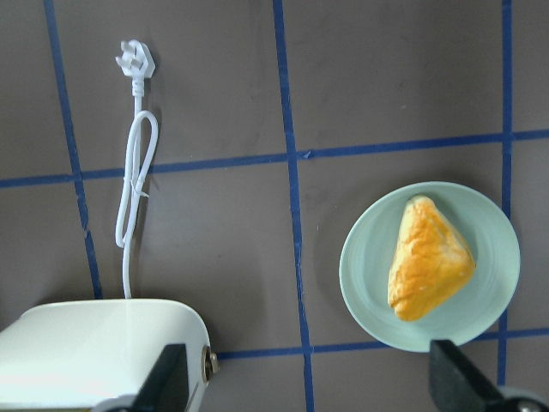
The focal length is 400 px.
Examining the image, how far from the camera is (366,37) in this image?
413 millimetres

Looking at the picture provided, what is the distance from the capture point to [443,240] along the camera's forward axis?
40.8cm

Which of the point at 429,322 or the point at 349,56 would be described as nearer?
the point at 349,56

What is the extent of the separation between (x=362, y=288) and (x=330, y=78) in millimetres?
237

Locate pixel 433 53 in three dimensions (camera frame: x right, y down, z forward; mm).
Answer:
(162, -157, 415)

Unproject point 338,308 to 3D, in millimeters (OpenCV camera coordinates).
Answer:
(70, 125, 473)

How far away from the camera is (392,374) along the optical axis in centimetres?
48.8

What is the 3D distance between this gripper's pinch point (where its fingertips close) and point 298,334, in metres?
0.336

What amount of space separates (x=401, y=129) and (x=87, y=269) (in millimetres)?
396

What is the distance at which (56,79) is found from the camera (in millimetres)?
428

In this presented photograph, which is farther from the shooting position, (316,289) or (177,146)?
(316,289)

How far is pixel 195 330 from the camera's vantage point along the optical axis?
0.434m

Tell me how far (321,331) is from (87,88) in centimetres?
38.4

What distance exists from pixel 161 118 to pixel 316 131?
6.71 inches

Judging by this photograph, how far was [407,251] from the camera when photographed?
414 mm

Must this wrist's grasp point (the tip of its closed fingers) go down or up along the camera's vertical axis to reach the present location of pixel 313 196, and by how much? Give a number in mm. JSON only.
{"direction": "up", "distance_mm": 68}

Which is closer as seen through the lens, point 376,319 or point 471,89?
point 471,89

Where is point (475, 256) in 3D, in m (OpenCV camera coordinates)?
(0.223, 0.060, 0.450)

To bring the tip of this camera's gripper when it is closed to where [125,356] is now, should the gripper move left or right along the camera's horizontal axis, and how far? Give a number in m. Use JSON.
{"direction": "left", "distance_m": 0.150}

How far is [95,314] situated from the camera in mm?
433

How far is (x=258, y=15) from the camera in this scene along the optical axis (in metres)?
0.411

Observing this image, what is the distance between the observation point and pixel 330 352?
0.484 m

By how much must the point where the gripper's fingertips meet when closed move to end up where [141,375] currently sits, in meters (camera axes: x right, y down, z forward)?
(-0.129, 0.088, 0.180)

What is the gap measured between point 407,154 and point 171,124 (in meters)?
0.261

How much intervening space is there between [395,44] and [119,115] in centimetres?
30.6
